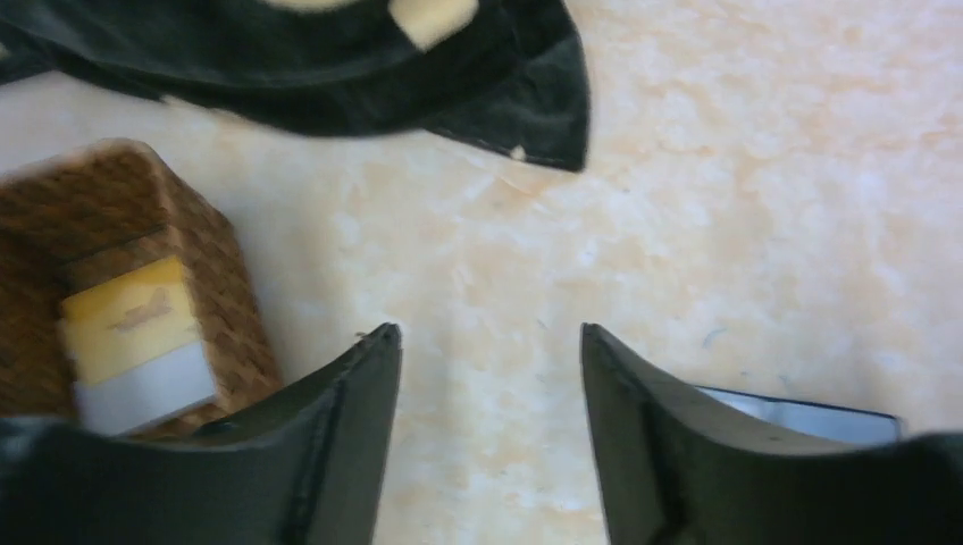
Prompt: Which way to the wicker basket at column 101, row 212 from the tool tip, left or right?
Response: left

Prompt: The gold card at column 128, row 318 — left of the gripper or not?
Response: yes

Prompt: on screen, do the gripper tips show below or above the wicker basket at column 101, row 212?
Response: below

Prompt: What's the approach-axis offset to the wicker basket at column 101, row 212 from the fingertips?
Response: 11.4 centimetres

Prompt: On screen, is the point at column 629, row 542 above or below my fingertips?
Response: below

